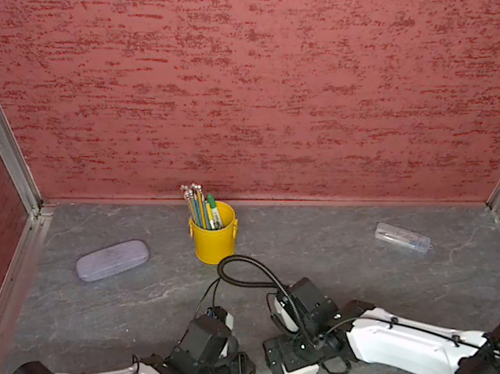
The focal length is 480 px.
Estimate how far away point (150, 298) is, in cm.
105.7
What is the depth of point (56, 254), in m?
1.128
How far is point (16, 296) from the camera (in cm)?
109.3
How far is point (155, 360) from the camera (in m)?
0.697
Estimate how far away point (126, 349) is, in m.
0.977
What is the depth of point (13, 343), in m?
0.987
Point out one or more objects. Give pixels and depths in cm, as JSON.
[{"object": "purple glasses case", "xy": [100, 262], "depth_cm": 107.4}]
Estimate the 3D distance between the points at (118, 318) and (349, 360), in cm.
53.5
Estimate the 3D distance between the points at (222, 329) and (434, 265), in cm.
60.9
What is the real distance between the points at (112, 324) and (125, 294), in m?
0.077
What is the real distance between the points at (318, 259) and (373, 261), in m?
0.128
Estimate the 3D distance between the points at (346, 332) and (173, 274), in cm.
53.3
